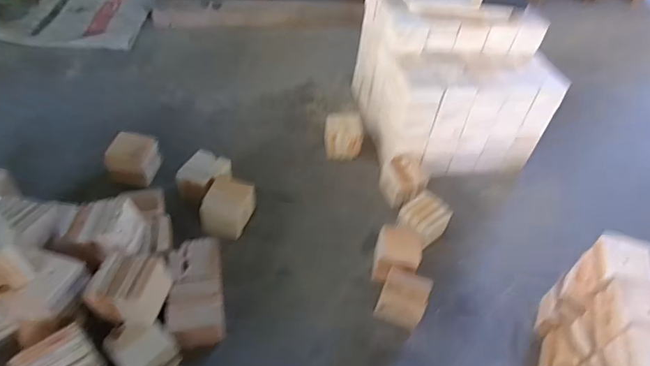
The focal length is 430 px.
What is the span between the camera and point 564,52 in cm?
199.3

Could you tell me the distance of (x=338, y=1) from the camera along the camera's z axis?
2.143 metres

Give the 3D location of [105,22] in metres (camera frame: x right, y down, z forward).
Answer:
(-0.906, -0.668, 1.845)

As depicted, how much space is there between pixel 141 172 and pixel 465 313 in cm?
88.8

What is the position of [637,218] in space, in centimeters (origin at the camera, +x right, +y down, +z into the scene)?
(96.4, 10.9, 125.0)

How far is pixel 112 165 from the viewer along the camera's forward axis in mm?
1134

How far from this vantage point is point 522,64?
46.66 inches

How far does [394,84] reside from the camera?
45.42 inches

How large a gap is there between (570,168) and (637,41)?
118.4 centimetres

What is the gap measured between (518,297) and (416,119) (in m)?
0.506

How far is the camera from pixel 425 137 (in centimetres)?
115.9

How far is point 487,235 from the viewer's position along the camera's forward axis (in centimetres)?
109.0

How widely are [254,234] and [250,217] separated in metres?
0.046

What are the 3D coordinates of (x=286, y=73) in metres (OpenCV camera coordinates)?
(-0.130, -0.386, 1.515)

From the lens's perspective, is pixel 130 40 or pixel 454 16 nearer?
pixel 454 16

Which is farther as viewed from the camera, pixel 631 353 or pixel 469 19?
pixel 469 19

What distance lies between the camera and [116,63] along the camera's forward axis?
1.639m

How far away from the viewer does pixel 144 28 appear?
1804 mm

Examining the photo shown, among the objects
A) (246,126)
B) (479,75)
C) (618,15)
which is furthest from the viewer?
(618,15)

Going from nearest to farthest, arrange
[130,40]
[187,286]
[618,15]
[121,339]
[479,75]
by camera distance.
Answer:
[121,339] → [187,286] → [479,75] → [130,40] → [618,15]

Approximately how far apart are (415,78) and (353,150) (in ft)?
1.002

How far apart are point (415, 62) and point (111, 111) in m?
0.969
